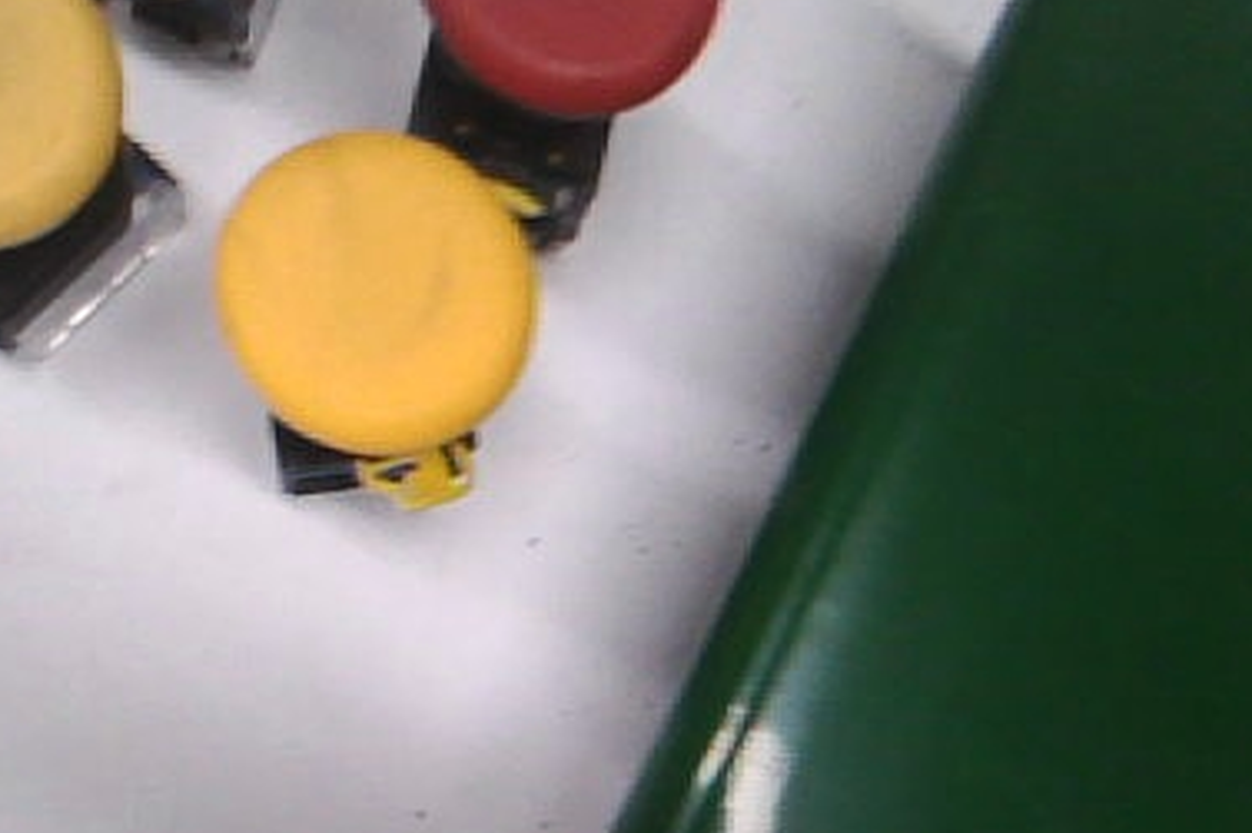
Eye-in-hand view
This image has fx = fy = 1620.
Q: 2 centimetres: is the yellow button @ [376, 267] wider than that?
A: yes
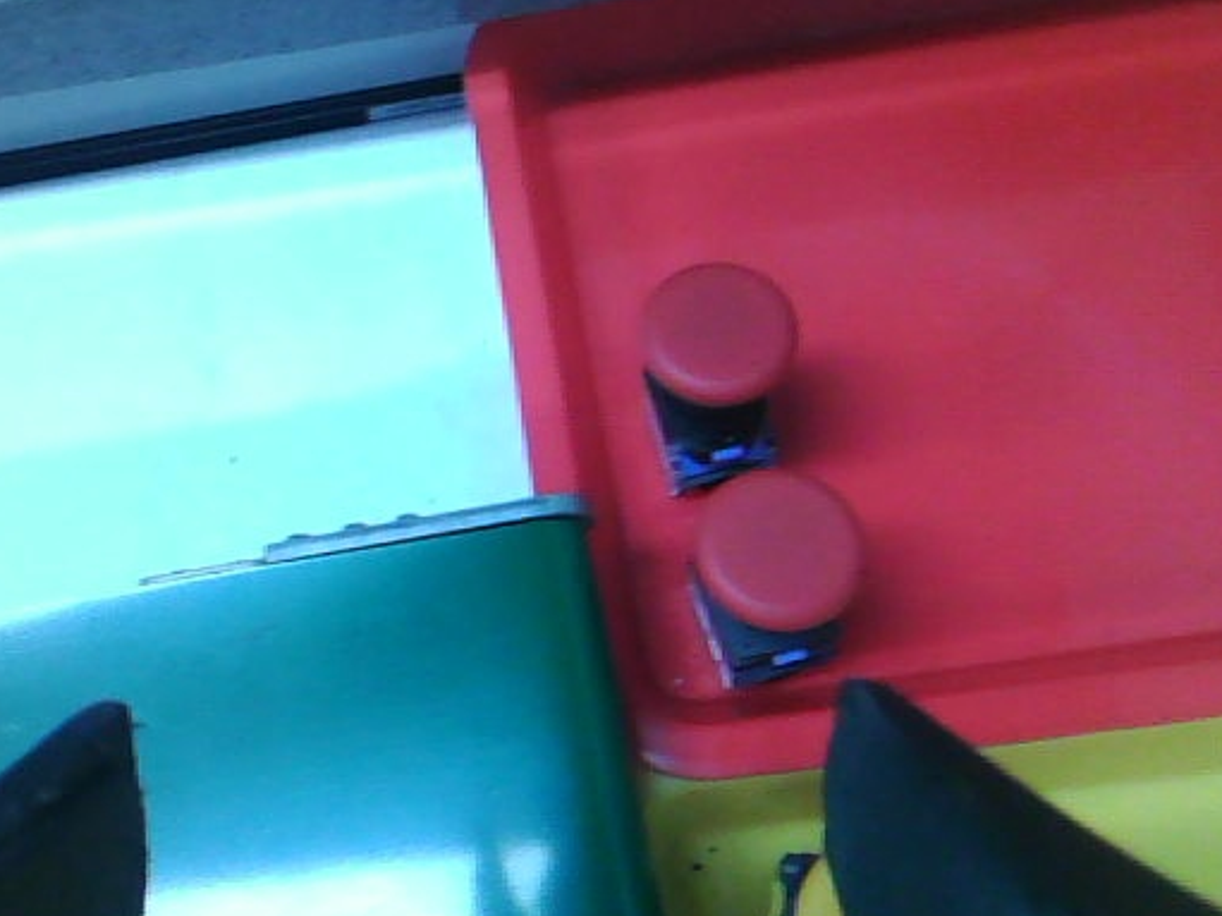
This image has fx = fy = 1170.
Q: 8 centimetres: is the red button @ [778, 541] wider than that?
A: no
